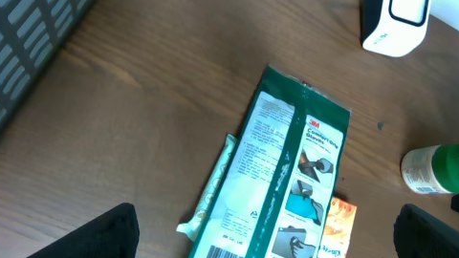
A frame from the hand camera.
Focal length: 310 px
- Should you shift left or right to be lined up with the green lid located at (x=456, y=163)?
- Confirmed: right.
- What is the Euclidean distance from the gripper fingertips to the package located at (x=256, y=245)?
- About 25.4 cm from the package located at (x=256, y=245).
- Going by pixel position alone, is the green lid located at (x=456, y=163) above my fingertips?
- Yes.
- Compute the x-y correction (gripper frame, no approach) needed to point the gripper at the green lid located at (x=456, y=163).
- It's 25.2 cm right and 16.7 cm down.
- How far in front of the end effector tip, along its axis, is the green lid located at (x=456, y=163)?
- About 26.2 cm, forward only.
